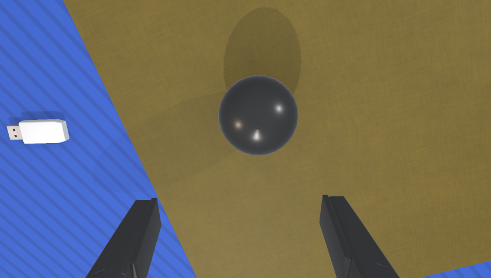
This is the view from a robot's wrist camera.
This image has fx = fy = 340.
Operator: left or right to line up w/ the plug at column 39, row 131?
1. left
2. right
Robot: 1.
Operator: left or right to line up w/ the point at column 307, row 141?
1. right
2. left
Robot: 1.
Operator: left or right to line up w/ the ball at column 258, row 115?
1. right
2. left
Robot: 1.
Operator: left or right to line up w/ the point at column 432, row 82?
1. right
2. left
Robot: 1.
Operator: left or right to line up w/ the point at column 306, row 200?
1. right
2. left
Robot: 1.
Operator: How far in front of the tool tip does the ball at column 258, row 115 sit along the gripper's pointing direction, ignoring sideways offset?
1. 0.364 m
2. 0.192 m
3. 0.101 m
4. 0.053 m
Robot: 3.
